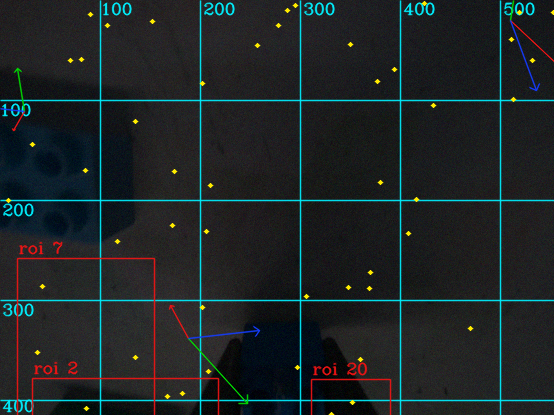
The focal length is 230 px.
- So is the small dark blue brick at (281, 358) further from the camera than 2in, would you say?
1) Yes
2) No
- 1
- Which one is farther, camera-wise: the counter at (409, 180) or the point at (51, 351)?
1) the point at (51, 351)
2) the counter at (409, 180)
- 1
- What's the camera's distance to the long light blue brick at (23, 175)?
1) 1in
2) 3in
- 2
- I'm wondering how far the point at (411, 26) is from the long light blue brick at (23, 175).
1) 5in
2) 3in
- 1
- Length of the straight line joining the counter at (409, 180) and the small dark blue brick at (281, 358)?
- 3in
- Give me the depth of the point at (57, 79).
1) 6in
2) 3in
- 2
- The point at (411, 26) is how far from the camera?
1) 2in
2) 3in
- 2
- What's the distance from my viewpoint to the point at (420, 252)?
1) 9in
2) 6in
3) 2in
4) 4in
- 4
